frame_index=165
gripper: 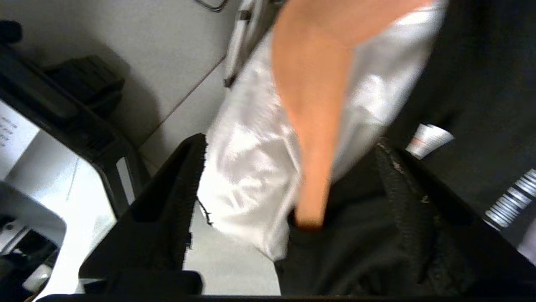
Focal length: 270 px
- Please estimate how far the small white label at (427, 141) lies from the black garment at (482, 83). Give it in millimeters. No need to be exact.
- Looks like 41 millimetres.
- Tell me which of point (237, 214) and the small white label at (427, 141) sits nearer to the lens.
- the small white label at (427, 141)
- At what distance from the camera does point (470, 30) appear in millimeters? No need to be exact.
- About 139 millimetres from the camera.
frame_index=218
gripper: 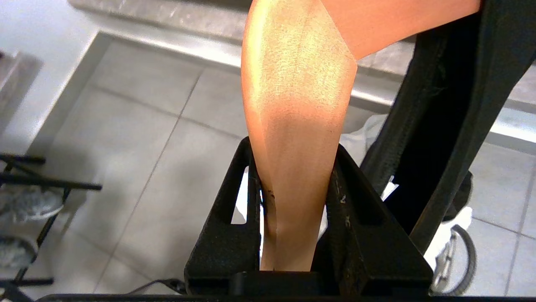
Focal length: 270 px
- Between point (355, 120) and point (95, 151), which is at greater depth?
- Point (95, 151) is farther.
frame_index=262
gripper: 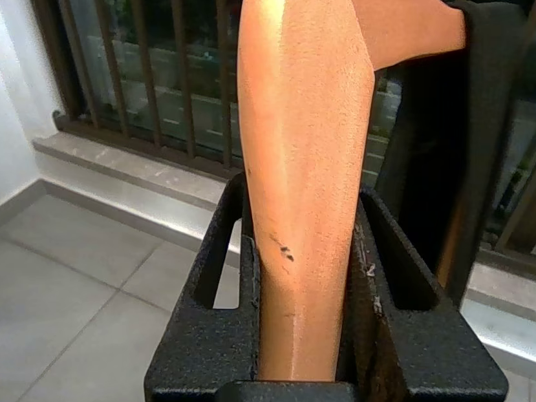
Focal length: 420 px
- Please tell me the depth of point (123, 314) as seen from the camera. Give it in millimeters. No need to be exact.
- It's roughly 1278 millimetres from the lens.
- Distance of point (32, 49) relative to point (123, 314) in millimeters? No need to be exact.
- approx 888 millimetres
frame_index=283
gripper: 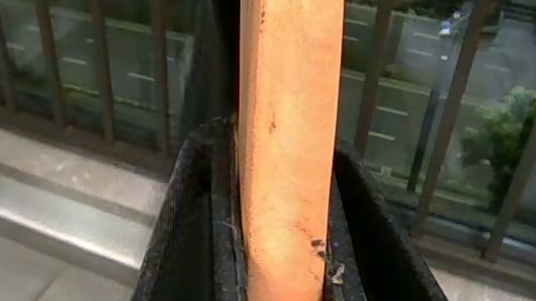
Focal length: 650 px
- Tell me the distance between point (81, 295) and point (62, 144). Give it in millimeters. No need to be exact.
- I get 348 millimetres.
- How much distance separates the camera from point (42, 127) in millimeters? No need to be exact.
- Roughly 1388 millimetres from the viewpoint.
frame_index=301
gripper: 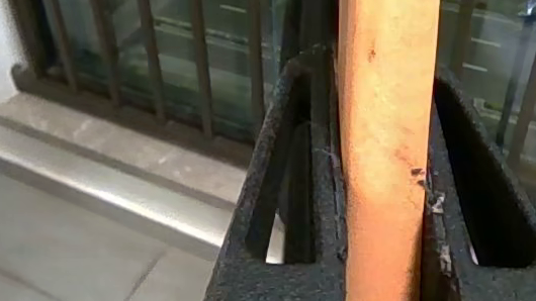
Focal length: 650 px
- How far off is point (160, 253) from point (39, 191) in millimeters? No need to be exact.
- About 417 millimetres.
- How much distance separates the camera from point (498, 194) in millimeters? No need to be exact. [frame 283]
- It's about 1117 millimetres away.
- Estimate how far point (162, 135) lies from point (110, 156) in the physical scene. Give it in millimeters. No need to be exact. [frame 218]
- It comes to 261 millimetres.
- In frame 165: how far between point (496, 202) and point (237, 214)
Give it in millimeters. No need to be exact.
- They're about 179 millimetres apart.
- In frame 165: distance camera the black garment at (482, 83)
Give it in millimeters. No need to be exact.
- Maybe 148 millimetres.
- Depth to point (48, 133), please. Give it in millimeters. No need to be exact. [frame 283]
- Maybe 1383 millimetres.
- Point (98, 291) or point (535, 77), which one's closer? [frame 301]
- point (535, 77)
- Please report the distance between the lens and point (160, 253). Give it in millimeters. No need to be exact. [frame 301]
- It's roughly 1693 millimetres from the lens.
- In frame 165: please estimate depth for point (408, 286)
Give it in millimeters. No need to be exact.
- 215 millimetres.
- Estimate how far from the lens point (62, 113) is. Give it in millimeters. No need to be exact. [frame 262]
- I'd estimate 1480 millimetres.
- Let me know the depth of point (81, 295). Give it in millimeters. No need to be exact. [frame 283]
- Approximately 1443 millimetres.
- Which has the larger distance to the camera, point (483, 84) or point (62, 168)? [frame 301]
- Point (62, 168) is the more distant one.
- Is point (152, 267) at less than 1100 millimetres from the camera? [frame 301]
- No
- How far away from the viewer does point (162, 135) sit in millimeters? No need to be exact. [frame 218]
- It's about 1126 millimetres away.
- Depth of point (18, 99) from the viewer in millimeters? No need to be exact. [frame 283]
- Its depth is about 1400 millimetres.
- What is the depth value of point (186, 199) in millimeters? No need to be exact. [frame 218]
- Its depth is about 1021 millimetres.
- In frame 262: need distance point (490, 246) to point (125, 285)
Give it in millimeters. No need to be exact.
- About 1070 millimetres.
